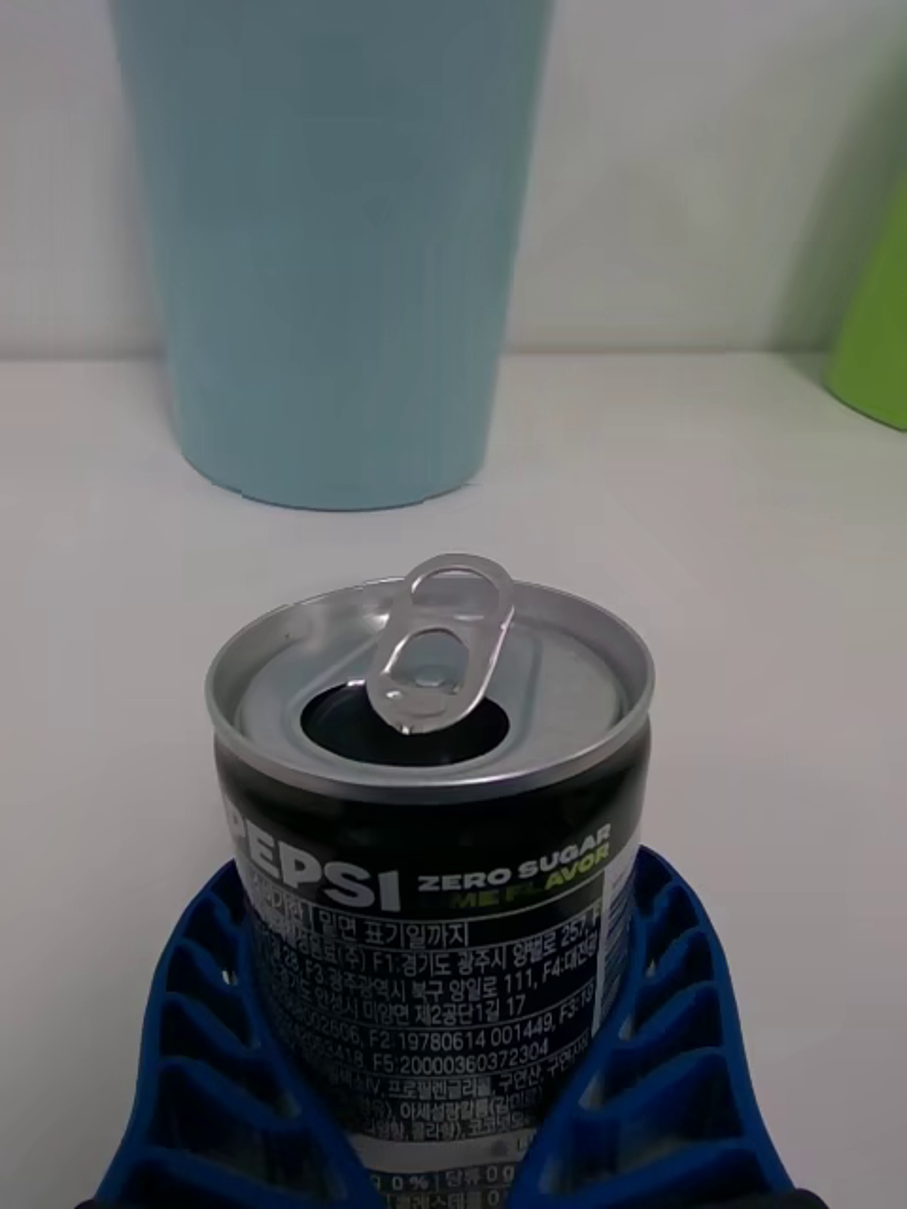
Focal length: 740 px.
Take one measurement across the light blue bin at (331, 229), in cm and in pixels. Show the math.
True span ≈ 13.9 cm
Opposite edges: (150, 255), (514, 255)
Span in pixels = 514 − 150 = 364 px
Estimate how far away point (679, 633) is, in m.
0.261
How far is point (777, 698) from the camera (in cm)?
23.6
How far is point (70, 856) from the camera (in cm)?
17.0
